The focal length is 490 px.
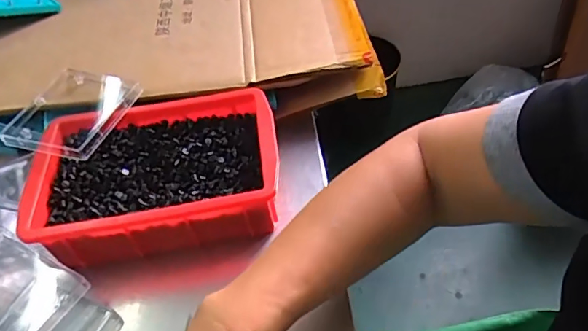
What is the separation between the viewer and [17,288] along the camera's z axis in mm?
461

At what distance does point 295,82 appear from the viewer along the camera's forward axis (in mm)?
494

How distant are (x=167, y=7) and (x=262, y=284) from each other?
40.8 centimetres

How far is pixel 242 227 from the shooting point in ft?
1.368

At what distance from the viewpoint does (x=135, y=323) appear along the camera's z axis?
20.95 inches

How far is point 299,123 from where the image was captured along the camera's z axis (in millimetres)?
521

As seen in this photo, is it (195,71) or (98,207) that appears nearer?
(98,207)

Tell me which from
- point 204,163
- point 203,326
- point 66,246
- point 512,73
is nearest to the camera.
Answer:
point 203,326

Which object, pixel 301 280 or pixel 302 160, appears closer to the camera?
pixel 301 280

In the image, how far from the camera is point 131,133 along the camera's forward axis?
0.465 m

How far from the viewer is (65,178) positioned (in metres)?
0.433

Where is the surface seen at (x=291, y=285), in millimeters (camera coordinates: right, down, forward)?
(-1, 73, 297)

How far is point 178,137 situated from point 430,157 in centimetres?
24.3

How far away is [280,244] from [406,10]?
1.306 m

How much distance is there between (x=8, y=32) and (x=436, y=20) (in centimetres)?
130.0

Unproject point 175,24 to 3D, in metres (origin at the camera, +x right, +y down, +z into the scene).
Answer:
(-0.134, -0.160, 0.564)

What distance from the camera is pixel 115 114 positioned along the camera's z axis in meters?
0.468

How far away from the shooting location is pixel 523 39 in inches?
67.73

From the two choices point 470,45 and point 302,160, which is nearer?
point 302,160

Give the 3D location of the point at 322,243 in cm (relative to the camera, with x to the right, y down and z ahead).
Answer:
(1.9, 5.0, 31.3)

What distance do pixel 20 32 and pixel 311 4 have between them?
32.7 centimetres

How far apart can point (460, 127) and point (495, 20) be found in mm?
1465

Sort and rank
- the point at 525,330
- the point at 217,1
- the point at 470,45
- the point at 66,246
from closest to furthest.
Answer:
1. the point at 66,246
2. the point at 525,330
3. the point at 217,1
4. the point at 470,45
